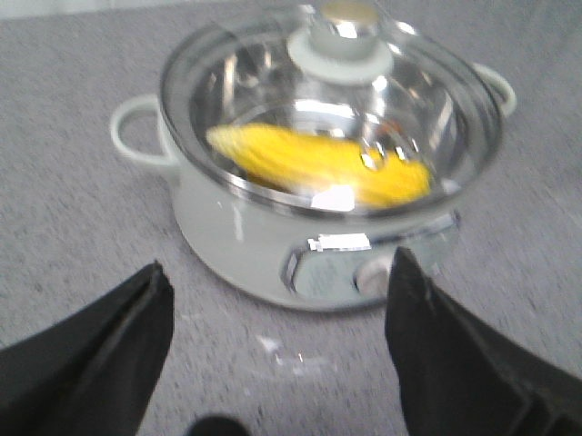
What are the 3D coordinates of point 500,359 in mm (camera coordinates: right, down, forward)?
(35, 27, 76)

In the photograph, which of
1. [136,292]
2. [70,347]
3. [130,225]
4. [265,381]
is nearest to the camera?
[70,347]

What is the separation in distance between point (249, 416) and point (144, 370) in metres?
0.233

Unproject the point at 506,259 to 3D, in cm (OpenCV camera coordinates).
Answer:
(19.0, 5.5, 40.0)

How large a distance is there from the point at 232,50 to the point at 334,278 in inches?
7.81

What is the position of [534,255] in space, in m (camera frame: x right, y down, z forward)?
(0.218, 0.052, 0.405)

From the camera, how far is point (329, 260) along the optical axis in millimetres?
262

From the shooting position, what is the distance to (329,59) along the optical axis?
28.0cm

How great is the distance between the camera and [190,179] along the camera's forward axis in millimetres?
278

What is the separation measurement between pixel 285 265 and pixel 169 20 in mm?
470

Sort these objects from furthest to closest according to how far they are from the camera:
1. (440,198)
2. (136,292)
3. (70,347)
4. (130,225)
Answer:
(130,225) → (440,198) → (136,292) → (70,347)

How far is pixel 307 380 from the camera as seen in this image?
0.320 metres

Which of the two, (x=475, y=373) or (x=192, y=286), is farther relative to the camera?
(x=192, y=286)

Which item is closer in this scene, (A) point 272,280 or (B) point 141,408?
(B) point 141,408

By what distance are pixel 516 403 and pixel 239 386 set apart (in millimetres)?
275

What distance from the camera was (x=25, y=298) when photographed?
1.125ft

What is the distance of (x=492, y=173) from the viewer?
1.544 ft

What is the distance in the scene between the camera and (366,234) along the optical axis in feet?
0.830

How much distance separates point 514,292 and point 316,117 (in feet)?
0.746

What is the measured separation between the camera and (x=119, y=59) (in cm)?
54.8

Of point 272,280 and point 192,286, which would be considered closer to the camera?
point 272,280

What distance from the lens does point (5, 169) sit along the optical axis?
16.65 inches

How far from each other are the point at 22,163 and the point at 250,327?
0.275 m
